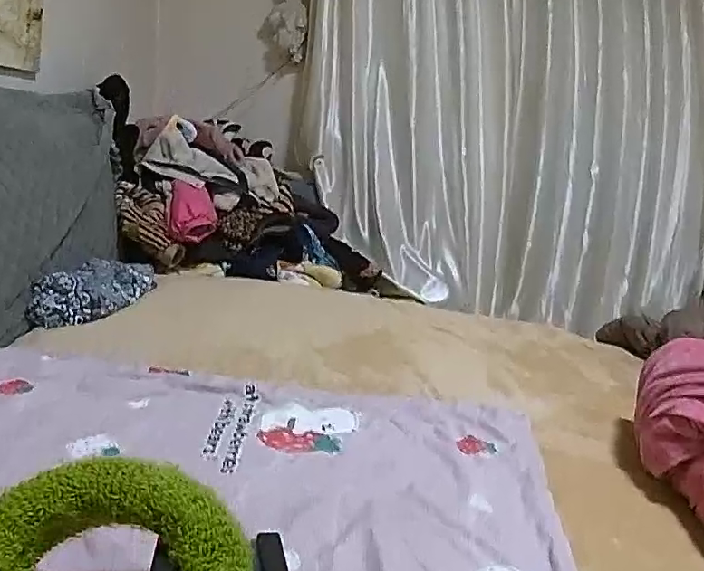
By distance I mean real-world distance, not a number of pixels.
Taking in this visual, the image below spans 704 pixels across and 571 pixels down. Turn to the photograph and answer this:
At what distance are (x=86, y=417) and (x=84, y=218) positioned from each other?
933 mm

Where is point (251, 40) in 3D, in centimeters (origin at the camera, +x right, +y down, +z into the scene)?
(-41.6, -121.6, 251.4)

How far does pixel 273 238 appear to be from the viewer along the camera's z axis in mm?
1910

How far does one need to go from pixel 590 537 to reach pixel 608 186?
7.664 ft

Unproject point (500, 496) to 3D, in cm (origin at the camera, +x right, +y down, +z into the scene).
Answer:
(20.2, 25.8, 66.8)

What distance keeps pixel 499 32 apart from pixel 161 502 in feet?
8.99

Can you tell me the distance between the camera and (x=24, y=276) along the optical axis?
3.772 ft

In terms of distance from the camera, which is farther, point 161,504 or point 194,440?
point 194,440

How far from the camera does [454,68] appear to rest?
2.42 metres

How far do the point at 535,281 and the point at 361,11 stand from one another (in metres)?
1.47

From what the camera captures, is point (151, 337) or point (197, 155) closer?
point (151, 337)

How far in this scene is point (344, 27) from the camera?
7.861 feet

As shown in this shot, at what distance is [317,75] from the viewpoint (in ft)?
8.04

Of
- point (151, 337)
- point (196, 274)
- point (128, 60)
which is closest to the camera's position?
point (151, 337)

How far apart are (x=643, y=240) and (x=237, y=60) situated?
2.18 m

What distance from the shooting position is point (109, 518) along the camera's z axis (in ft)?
0.33

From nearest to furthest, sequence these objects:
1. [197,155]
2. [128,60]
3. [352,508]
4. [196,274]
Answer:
[352,508] → [196,274] → [197,155] → [128,60]

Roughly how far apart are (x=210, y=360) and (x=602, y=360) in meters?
1.01

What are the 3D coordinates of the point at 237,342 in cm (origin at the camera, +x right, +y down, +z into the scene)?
(-23.3, 11.6, 111.9)

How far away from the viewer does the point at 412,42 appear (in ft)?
7.80

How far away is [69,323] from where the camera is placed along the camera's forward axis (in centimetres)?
114.2

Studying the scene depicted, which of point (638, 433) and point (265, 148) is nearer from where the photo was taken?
point (638, 433)

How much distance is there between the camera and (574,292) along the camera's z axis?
2.66 m
